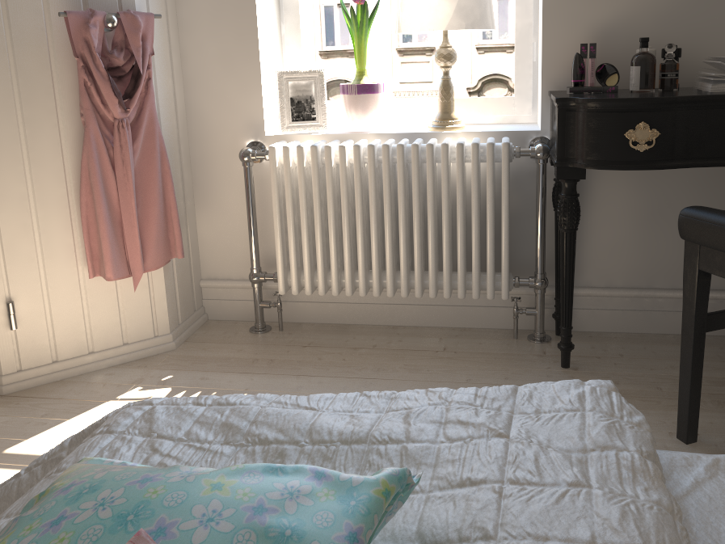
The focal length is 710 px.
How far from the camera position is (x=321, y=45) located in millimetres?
2612

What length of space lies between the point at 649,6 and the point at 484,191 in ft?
2.53

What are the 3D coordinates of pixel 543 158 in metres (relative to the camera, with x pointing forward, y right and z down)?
(2.22, 0.57, -0.36)

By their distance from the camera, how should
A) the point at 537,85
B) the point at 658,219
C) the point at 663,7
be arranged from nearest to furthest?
the point at 663,7 → the point at 658,219 → the point at 537,85

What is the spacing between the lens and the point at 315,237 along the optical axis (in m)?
2.40

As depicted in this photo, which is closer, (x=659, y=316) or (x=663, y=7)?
(x=663, y=7)

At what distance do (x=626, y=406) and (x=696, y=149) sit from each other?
1262 millimetres

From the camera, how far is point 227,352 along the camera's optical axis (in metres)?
2.44

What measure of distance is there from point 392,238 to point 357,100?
1.63ft

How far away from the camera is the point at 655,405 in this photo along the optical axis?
196cm

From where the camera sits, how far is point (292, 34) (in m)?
2.61

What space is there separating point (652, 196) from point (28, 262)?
1968mm

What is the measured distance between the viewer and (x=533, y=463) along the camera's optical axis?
0.73 metres

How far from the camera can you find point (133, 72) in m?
2.17

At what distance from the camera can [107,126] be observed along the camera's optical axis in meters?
2.17

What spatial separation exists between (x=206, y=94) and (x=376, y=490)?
7.01 ft

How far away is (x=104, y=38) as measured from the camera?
209 cm

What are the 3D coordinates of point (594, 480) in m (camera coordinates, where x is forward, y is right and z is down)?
(0.70, 0.22, 0.20)

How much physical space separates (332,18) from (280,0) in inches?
8.5

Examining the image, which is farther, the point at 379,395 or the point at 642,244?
the point at 642,244

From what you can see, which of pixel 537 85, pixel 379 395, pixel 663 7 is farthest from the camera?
pixel 537 85

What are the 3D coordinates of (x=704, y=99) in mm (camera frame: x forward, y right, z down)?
(1827, 899, -451)

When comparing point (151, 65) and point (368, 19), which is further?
point (368, 19)
